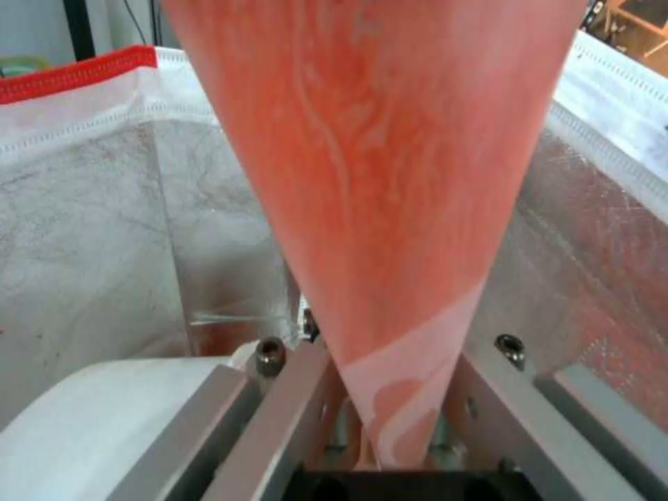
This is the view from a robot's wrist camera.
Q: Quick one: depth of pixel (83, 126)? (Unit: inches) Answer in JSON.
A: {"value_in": 6.3}
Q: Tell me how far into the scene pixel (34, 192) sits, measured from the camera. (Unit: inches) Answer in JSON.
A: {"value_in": 6.2}
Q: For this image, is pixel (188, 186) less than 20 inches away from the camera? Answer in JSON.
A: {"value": true}
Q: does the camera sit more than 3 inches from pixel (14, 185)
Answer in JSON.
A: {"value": true}
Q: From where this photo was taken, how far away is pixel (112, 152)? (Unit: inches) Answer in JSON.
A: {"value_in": 6.9}
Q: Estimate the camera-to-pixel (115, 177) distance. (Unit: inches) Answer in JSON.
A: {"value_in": 7.1}
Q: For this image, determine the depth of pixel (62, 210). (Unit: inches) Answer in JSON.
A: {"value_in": 6.7}
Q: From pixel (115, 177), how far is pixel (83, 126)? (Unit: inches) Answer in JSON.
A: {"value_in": 1.0}
